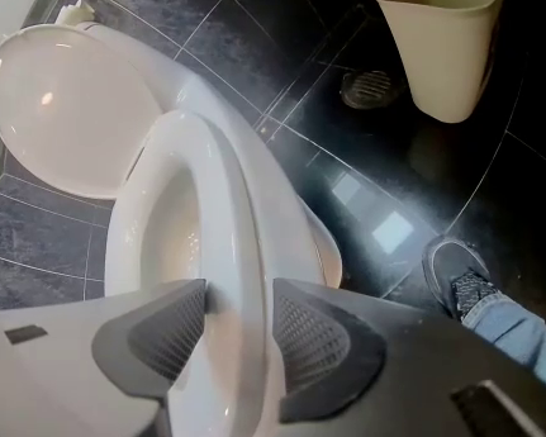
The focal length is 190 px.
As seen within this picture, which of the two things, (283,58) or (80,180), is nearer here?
(80,180)

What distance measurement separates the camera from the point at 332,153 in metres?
0.538

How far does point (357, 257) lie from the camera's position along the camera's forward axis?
1.500 feet

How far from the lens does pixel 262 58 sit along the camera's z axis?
0.538 m

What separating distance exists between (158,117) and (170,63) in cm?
16.7

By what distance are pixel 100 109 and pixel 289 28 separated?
0.680 m

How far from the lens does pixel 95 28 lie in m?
0.172

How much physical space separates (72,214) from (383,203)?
0.994m

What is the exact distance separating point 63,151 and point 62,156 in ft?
0.045

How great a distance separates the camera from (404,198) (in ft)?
1.361

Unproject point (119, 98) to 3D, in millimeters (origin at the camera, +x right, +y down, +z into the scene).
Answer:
(-287, -221, 243)

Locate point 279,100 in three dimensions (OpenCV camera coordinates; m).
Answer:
(0.039, -0.475, 0.689)

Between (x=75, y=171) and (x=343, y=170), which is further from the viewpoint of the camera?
(x=343, y=170)

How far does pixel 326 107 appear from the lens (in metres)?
0.567

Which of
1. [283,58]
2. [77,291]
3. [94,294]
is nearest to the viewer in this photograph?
[77,291]

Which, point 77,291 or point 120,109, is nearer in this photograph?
point 120,109

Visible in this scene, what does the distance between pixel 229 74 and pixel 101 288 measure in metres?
0.827

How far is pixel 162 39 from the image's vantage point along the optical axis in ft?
1.119

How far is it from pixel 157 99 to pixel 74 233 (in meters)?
0.576

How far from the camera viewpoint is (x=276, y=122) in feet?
2.234

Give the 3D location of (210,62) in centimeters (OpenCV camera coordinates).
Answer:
(-18.6, -49.9, 46.5)

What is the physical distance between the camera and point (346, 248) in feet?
1.564

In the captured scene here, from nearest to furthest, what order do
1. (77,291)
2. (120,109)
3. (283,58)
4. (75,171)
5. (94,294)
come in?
(120,109) → (75,171) → (77,291) → (94,294) → (283,58)
